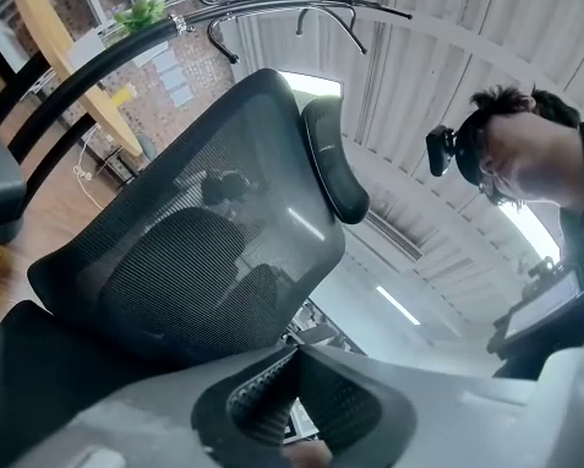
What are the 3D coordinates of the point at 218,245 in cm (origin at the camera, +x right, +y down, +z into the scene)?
(-11.0, 1.7, 26.5)

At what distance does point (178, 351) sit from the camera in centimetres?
23.6

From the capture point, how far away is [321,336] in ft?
5.159

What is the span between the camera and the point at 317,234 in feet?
1.471

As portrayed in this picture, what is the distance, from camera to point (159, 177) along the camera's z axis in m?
0.191

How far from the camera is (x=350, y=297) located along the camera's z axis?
3.782 meters

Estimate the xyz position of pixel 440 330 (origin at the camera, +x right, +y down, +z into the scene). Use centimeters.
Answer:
(284.2, 179.0, 268.6)

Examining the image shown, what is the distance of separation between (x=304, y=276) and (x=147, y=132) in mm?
2924

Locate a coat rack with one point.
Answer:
(300,7)

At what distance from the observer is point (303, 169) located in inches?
14.99

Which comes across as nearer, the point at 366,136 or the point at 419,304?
the point at 366,136

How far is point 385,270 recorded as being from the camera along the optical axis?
3.111 m

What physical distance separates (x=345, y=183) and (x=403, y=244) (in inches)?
95.21

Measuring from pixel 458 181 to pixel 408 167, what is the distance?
1.944 ft

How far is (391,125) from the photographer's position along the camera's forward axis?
177.0 centimetres

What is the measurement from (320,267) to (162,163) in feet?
1.329

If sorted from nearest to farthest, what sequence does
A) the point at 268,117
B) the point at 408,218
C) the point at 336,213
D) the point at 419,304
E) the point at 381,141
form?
the point at 268,117 < the point at 336,213 < the point at 381,141 < the point at 408,218 < the point at 419,304

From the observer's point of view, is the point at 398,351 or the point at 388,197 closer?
the point at 388,197
